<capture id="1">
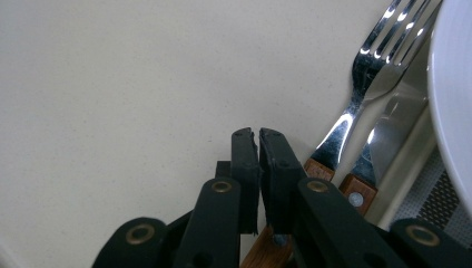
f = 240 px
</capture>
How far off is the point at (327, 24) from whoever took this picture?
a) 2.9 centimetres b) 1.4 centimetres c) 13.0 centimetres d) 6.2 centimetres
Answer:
c
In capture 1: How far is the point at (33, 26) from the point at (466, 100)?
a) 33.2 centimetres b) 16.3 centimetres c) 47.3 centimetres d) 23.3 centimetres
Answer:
d
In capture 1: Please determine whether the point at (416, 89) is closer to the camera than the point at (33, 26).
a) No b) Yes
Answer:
b
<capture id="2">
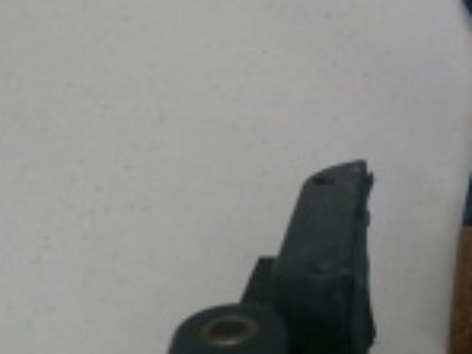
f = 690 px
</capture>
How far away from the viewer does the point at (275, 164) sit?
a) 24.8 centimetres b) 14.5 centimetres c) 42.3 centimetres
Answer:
b
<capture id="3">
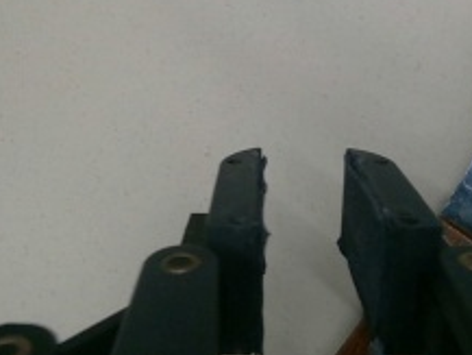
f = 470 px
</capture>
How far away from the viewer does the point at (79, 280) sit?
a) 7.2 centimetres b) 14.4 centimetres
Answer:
b
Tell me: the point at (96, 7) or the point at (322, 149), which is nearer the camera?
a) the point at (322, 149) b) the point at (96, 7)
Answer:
a
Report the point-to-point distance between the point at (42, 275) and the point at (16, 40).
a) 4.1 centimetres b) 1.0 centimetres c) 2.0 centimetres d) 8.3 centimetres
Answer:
d
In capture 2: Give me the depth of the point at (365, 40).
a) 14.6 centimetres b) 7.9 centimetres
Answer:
a
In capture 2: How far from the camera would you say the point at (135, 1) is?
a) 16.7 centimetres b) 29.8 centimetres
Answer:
a
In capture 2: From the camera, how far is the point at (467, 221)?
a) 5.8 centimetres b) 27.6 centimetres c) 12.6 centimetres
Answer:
c
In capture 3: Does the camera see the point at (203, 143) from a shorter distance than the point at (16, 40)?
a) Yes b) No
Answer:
a
